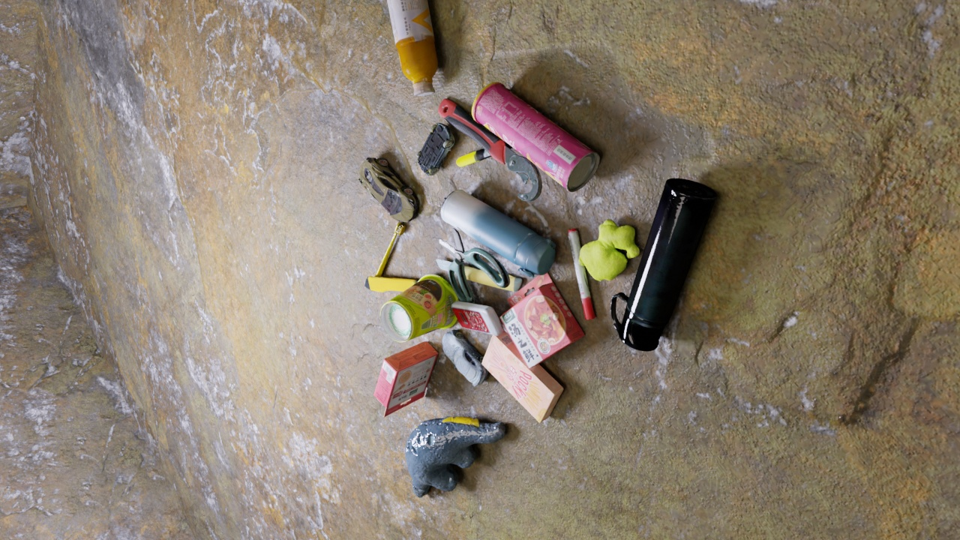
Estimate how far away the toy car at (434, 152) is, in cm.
122.6
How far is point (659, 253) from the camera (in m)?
0.922
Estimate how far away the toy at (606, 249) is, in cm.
102.8
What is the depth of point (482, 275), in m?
1.228
